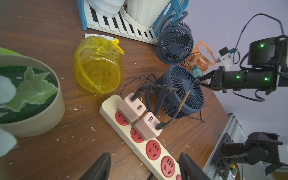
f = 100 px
* **Euclidean distance to the beige plant pot seen at (35,118) from fingertips:** 132 mm.
* **Euclidean distance to the strip seen at (108,104) from fingertips:** 142 mm.
